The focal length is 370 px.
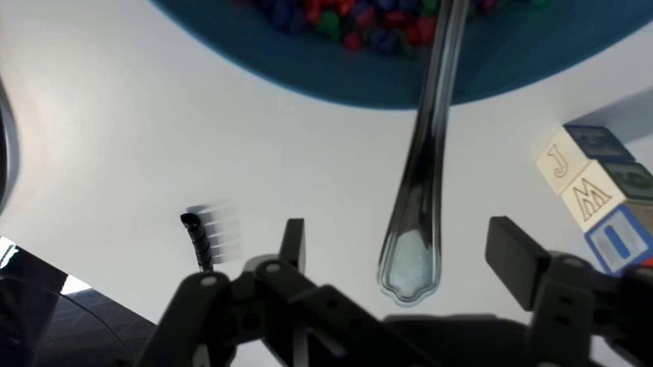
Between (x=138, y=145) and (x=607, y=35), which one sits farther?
(x=138, y=145)

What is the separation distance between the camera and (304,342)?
9.9 cm

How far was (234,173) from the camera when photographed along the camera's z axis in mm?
232

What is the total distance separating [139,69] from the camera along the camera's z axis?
17.5 centimetres

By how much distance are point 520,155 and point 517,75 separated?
0.14 meters

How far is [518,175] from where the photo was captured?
0.26m

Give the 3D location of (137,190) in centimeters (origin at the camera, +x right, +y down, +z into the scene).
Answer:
(-12.2, 0.3, 23.7)

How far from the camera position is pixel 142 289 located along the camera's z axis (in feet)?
1.10

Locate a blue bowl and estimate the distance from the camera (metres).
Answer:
[327, 76], 0.123 metres

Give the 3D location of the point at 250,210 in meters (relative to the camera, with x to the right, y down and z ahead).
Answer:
(-0.055, 0.017, 0.262)

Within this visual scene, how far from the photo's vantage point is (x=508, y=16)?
4.99 inches

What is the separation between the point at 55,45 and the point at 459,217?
0.27 m

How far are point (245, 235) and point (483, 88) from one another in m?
0.21

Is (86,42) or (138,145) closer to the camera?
(86,42)

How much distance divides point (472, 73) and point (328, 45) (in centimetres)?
4.9

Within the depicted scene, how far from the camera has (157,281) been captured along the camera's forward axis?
1.067 feet

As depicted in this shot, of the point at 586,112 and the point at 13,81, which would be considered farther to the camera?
the point at 586,112

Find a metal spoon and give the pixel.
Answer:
[410,264]

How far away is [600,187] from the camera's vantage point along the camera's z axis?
0.20m
